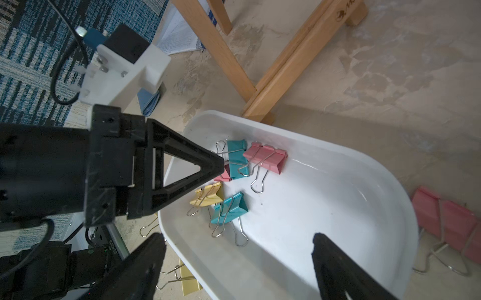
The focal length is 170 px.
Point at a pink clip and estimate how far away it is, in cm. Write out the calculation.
Pixel: (259, 151)
Opposite edges: (248, 148), (284, 163)
Apparent size = √((284 - 248)² + (163 - 148)²) = 39 px
Real size ≈ 5.1 cm
Distance = focal length × real size / apparent size = 170 × 5.1 / 39 = 22.2 cm
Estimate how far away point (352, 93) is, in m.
0.19
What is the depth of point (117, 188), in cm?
11.3
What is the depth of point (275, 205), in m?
0.21
